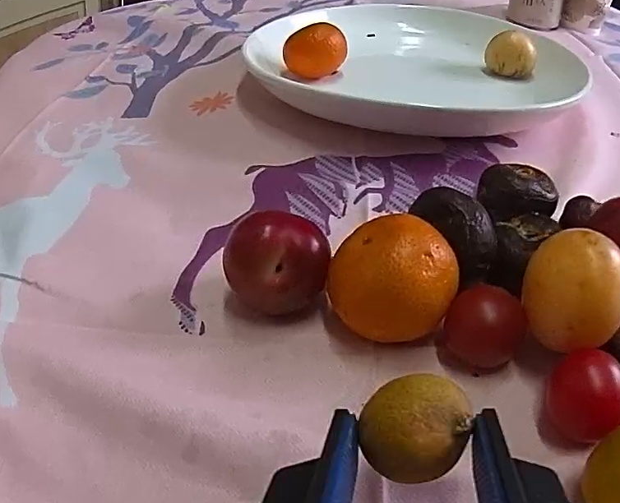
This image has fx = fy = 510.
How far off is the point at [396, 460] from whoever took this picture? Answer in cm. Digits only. 10.9
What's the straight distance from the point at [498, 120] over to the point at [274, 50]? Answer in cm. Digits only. 19.2
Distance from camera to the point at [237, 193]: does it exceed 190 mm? Yes
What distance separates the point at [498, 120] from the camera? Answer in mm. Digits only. 258
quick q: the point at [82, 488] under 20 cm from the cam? Yes
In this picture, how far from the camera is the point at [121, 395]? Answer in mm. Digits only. 167
